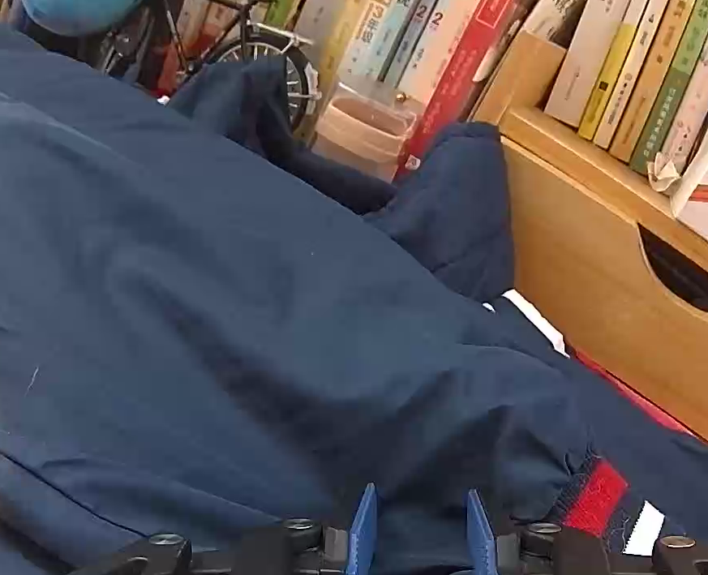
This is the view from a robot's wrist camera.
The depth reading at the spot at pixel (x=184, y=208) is 0.194 meters.
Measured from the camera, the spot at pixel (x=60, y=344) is 0.138 meters away.
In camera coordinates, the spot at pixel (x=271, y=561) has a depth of 0.083 meters.
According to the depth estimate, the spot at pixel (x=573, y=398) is 0.174 meters from the camera.
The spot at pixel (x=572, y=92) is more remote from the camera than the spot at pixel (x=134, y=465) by 0.189 meters.
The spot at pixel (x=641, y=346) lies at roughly 0.260 meters from the camera.
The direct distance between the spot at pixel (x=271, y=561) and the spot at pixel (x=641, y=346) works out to 0.230 meters.
